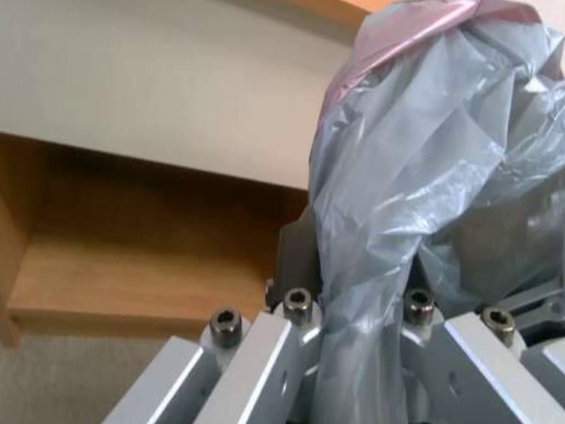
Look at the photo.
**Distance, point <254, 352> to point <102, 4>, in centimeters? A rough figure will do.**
26cm.

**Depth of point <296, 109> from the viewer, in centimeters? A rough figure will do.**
34cm.

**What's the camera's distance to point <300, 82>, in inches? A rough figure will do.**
13in.

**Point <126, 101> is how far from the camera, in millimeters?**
314mm.

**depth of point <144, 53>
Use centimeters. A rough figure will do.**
29cm.

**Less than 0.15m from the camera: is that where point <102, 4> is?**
No.

